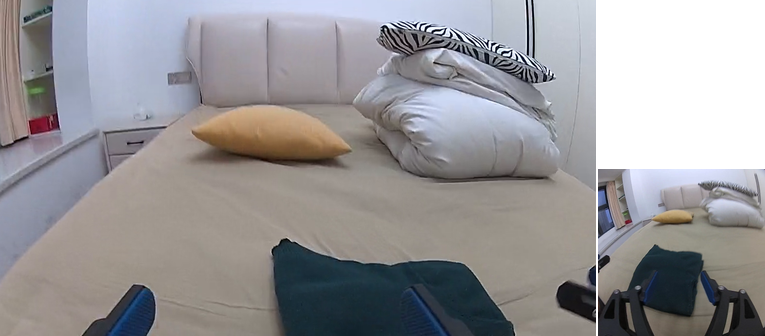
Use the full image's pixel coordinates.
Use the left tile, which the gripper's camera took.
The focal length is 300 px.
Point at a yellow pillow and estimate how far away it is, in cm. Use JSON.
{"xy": [270, 132], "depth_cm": 77.1}
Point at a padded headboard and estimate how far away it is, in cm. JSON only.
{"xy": [275, 61], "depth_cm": 170.4}
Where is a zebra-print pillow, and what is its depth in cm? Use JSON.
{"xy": [461, 49], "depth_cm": 63.3}
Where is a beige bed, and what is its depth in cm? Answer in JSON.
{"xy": [188, 231], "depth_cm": 47.6}
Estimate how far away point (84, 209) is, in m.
0.533
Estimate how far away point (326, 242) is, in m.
0.453
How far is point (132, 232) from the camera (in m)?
0.464
